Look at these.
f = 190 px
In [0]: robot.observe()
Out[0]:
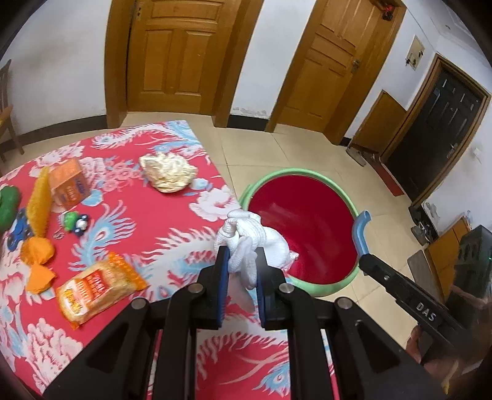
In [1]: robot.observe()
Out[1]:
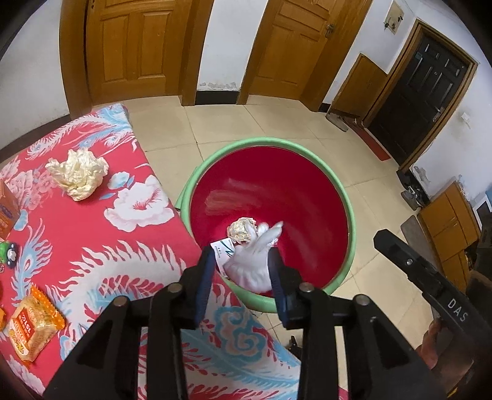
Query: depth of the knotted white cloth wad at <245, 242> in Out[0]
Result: 4.5 inches
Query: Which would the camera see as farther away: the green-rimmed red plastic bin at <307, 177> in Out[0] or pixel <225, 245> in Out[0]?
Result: the green-rimmed red plastic bin at <307, 177> in Out[0]
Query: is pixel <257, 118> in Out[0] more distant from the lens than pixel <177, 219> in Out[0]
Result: yep
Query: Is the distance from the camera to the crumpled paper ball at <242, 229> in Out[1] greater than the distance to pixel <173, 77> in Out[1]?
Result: nope
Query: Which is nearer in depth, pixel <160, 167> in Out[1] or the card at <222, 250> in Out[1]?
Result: the card at <222, 250> in Out[1]
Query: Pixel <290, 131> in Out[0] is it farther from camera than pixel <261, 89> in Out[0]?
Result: yep
